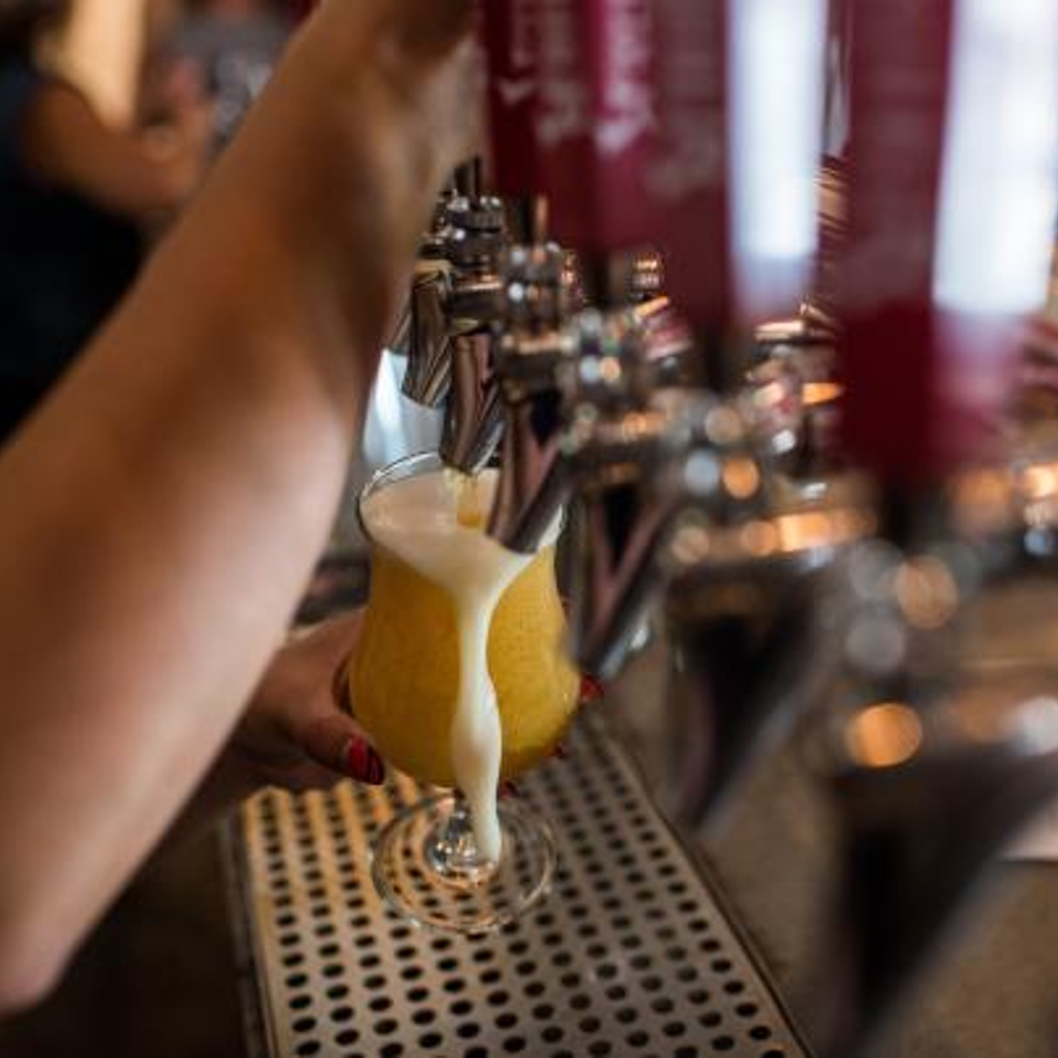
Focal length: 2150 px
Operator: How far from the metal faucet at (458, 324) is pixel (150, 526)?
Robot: About 11.8 centimetres.
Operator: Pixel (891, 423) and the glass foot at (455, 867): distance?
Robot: About 46.9 centimetres.
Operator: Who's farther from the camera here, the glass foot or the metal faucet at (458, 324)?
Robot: The glass foot.
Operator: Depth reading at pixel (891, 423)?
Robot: About 55.5 centimetres.
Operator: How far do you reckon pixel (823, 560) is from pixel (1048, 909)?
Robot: About 39.6 centimetres.
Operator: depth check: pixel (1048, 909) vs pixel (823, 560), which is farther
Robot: Pixel (1048, 909).
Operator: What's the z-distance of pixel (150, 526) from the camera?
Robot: About 69.0 centimetres.
